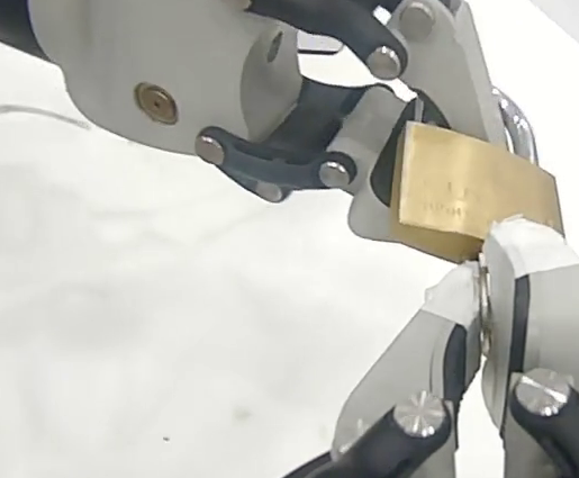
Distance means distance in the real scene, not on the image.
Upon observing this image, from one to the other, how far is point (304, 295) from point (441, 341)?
222 millimetres

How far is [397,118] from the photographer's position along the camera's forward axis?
0.151 m

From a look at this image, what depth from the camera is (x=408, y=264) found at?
323 mm

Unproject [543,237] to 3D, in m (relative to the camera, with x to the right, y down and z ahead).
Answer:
(0.050, -0.001, 0.100)

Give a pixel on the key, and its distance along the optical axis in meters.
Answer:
(482, 294), 0.110 meters

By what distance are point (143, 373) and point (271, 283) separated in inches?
3.18

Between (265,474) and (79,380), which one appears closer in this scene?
(265,474)

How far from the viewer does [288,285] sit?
323 millimetres

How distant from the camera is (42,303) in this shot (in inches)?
13.06

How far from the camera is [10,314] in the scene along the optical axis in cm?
33.0

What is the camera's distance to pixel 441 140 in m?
0.127

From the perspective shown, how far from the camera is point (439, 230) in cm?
12.1

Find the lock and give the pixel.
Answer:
(464, 198)

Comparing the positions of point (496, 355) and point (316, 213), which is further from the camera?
point (316, 213)

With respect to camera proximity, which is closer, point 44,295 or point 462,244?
point 462,244

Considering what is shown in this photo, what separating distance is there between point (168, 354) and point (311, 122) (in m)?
0.191

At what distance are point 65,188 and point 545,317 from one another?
0.333 m

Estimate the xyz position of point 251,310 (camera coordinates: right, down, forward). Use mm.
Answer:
(-19, 40, 317)

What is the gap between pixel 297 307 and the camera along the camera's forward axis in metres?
0.316
